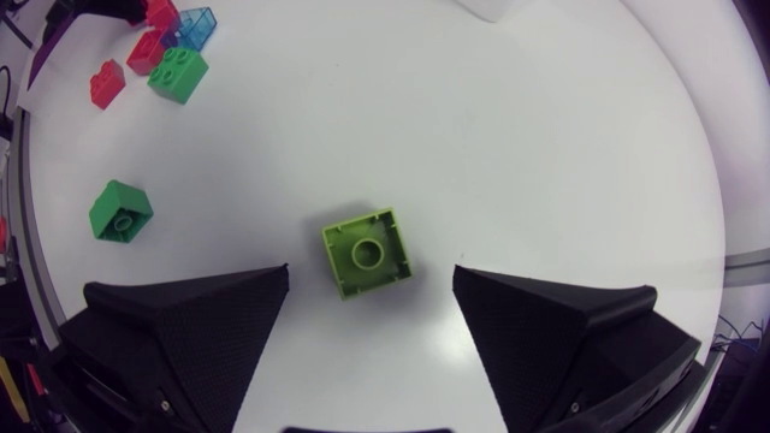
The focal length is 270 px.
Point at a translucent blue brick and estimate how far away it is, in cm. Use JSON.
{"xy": [190, 31], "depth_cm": 12.9}
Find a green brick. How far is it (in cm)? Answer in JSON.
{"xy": [362, 239], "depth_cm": 11.8}
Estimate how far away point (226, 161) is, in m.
0.135
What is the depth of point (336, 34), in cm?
15.5
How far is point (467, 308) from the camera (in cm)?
9.1
